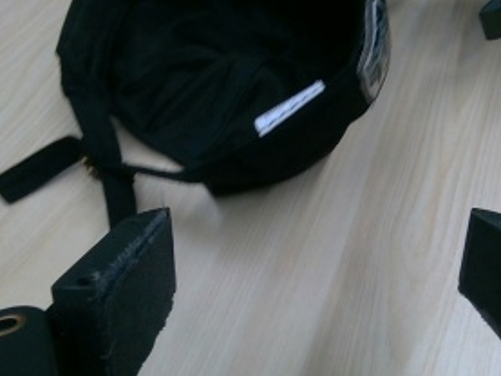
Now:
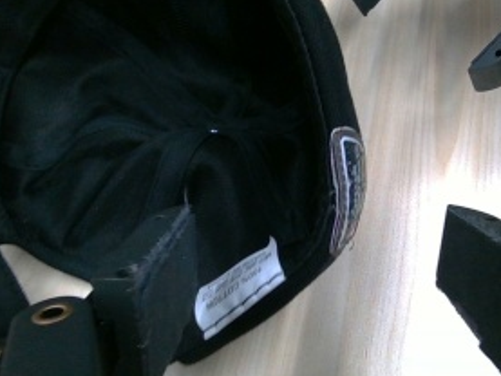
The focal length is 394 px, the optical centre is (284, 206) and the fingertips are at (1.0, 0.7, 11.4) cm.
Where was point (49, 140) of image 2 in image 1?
[145, 61]
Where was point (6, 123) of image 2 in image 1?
[117, 42]
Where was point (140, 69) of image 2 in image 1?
[221, 16]
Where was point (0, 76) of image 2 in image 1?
[119, 8]
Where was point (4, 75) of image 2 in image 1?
[121, 8]
